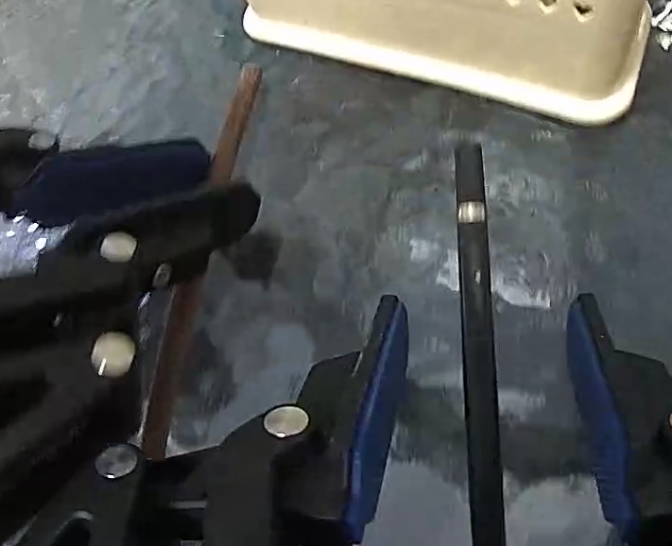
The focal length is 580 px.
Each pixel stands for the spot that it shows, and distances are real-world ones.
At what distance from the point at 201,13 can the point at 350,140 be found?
94 mm

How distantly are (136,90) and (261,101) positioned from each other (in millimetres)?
53

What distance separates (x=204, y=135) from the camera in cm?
17.7

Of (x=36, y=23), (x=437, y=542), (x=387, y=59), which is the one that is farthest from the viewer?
(x=36, y=23)

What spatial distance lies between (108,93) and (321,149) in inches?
3.68

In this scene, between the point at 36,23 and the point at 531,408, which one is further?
the point at 36,23

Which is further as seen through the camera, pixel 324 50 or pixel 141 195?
pixel 324 50

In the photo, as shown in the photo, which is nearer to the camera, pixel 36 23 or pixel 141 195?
pixel 141 195

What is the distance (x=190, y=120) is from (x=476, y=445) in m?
0.130

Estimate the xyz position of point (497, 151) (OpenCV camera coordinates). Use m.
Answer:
(0.044, -0.033, 0.151)

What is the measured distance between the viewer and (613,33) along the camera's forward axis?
119 mm

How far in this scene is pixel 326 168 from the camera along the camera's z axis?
6.34 inches

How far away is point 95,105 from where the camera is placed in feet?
0.644

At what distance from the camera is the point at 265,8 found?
0.586ft

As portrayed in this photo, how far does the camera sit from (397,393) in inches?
4.17

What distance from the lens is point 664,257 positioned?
0.127 meters

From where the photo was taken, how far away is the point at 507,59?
14.4 centimetres

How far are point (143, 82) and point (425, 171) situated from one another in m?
0.112

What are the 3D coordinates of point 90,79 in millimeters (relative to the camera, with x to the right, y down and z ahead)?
(-99, -68, 204)

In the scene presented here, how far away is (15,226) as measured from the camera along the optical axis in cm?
18.0

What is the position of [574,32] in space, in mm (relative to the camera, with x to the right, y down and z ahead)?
(57, -58, 123)

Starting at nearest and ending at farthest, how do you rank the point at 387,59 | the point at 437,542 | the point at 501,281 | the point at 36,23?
the point at 437,542 → the point at 501,281 → the point at 387,59 → the point at 36,23

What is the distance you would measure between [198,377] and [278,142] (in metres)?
0.072
